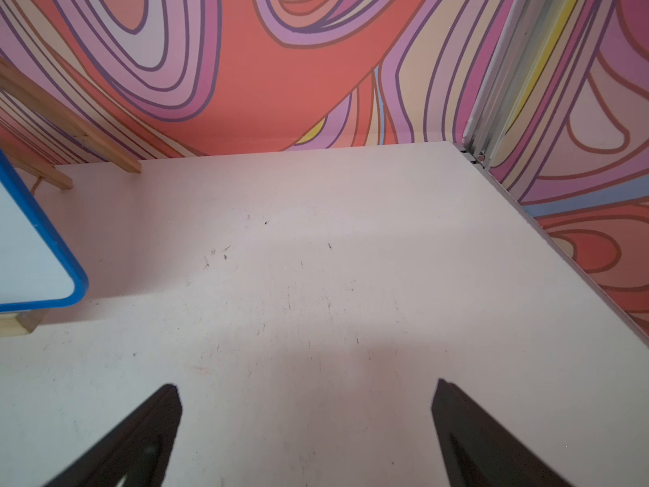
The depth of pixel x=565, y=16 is 30.8 centimeters.
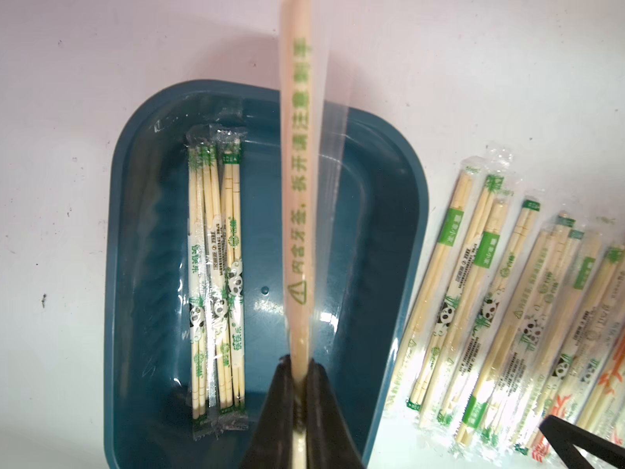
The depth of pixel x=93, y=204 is 18.0 centimeters.
